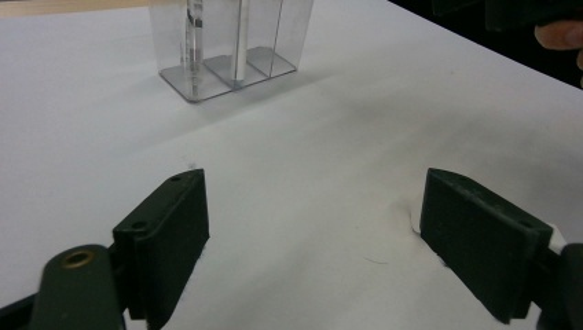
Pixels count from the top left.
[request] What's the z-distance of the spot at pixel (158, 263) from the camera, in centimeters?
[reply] Around 6.6 centimeters.
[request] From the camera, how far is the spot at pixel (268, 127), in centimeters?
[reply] Around 24.1 centimeters.
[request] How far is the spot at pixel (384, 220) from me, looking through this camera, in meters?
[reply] Around 0.194 meters.
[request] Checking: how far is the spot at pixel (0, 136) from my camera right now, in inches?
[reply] Around 7.3 inches.
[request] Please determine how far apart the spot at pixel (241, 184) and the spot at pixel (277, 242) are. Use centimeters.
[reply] Around 4.7 centimeters.
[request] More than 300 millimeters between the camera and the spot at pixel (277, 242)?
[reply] No.
